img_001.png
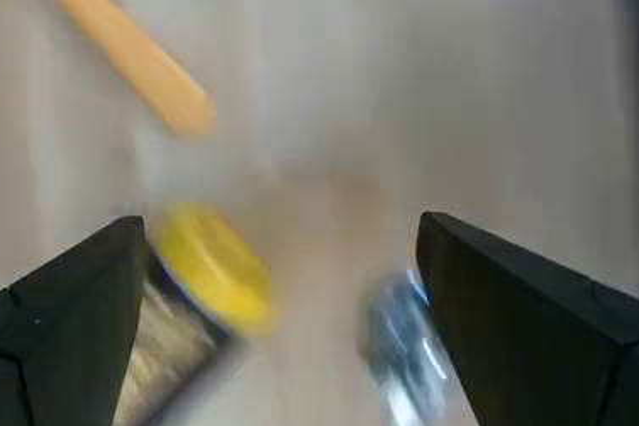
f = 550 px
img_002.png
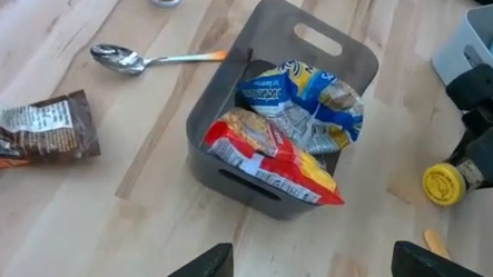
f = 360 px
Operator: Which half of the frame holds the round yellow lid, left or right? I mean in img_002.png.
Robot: Right.
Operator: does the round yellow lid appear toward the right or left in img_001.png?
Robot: Left.
